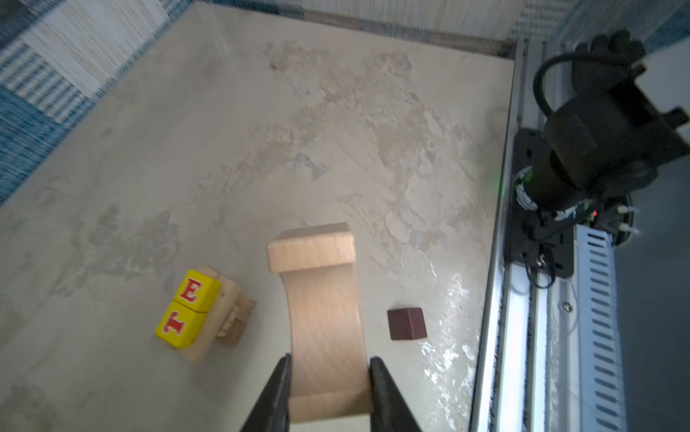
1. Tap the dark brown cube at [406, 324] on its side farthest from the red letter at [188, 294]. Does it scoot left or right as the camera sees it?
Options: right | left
left
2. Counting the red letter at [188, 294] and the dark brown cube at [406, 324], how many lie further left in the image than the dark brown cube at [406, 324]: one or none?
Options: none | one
one
